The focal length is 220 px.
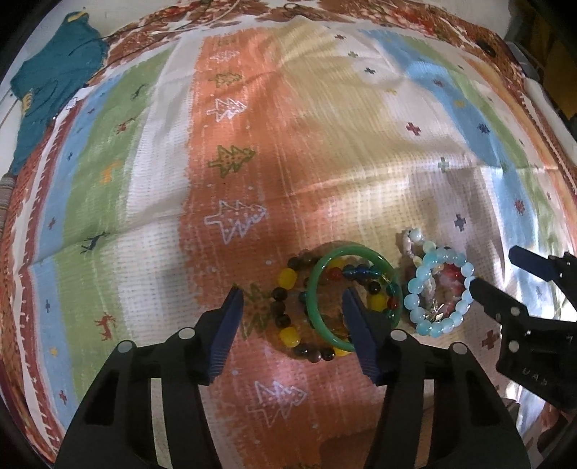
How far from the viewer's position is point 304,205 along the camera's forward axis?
15.7 centimetres

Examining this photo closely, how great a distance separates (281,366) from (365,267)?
0.09 m

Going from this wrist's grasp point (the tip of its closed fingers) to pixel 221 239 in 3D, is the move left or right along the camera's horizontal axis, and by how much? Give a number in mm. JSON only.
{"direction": "left", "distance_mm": 49}

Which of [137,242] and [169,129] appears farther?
[169,129]

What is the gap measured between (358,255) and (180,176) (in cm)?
16.3

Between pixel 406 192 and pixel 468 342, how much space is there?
0.15 meters

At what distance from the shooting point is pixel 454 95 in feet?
0.75

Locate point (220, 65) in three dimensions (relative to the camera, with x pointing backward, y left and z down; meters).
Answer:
(-0.226, 0.099, -0.237)

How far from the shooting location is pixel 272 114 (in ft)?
0.64

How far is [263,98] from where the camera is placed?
0.20 meters

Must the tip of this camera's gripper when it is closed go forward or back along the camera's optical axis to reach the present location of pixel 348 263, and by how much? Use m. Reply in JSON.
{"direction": "forward", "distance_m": 0.023}

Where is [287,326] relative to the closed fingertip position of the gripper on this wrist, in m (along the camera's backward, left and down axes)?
(-0.007, 0.003, 0.023)

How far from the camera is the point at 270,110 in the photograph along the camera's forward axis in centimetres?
19.7

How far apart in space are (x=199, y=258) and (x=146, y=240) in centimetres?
4.7

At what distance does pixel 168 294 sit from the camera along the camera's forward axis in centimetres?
13.8

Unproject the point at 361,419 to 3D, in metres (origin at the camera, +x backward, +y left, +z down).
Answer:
(-0.119, -0.052, 0.136)

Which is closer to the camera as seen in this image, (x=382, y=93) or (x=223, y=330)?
(x=223, y=330)

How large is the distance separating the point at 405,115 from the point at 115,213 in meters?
0.32

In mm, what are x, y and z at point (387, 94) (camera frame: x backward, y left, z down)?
(-208, -115, -172)

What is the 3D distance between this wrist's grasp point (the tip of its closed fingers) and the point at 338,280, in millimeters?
35

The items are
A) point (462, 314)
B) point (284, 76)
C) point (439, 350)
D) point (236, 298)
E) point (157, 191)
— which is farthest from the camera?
point (284, 76)

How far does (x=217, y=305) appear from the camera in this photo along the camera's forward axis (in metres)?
0.14

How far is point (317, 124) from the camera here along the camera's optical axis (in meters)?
0.19

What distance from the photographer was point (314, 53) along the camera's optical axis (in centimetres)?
23.7

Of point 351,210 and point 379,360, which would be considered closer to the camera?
point 379,360

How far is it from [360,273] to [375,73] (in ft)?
0.88

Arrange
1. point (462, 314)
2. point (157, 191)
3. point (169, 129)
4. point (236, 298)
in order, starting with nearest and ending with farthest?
1. point (236, 298)
2. point (462, 314)
3. point (157, 191)
4. point (169, 129)
